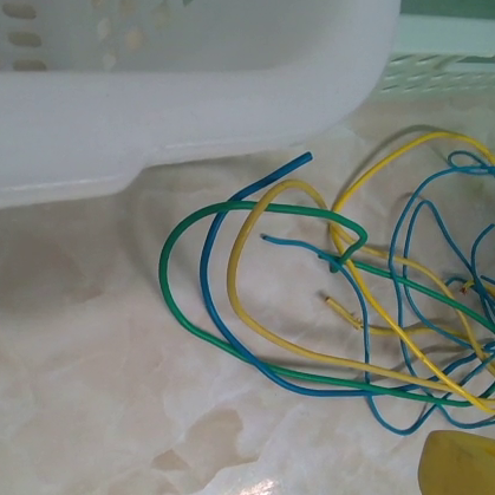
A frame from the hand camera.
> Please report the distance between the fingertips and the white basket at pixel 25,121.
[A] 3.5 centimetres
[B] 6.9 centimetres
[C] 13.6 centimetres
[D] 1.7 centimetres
[B] 6.9 centimetres
